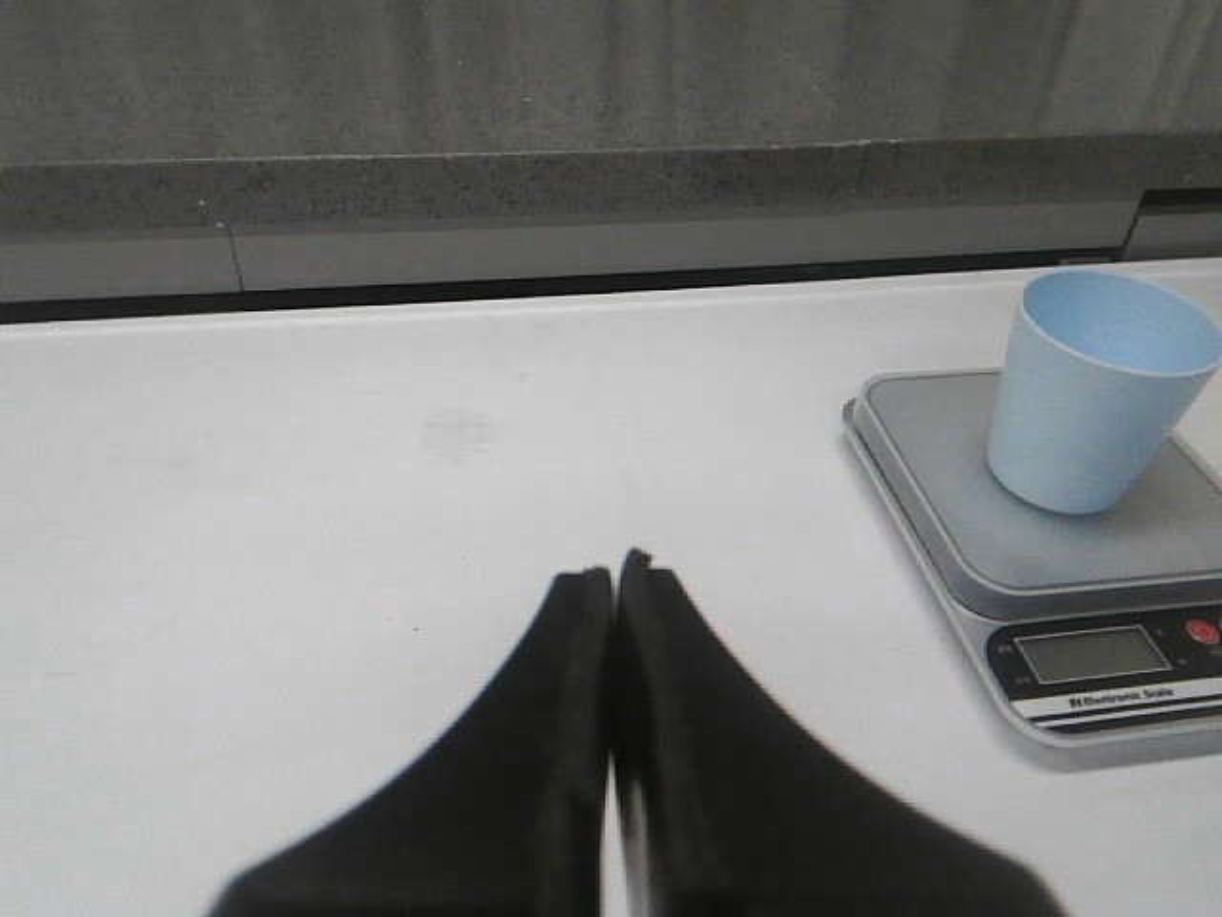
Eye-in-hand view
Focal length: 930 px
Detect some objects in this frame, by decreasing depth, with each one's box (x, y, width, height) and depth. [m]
- gray electronic scale: [846, 371, 376, 376]; 0.370 m
- light blue cup: [987, 269, 235, 245]; 0.342 m

